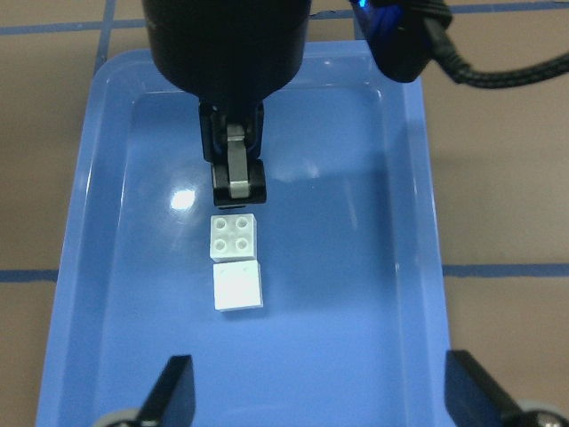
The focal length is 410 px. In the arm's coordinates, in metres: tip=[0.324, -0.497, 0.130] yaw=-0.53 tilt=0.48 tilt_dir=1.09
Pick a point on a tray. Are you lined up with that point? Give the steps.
Tray: at (344, 346)
Where the gripper would land: (310, 366)
Error right in the picture ≈ 0.025 m
Error up in the picture ≈ 0.013 m
Picture right, in the arm's axes = (cos(yaw), sin(yaw)) = (cos(-0.53), sin(-0.53)) = (0.863, -0.506)
Picture up, in the arm's axes = (-sin(yaw), cos(yaw)) = (0.506, 0.863)
Move = error right × picture right + error up × picture up = 0.025 × (0.863, -0.506) + 0.013 × (0.506, 0.863) = (0.028, -0.001) m
New position = tip + move = (0.324, -0.497) + (0.028, -0.001) = (0.352, -0.498) m
Length of the move = √(0.028² + (-0.001)²) = 0.028 m
Lined up (within 0.02 m)? 0.028 ≥ 0.02, so no
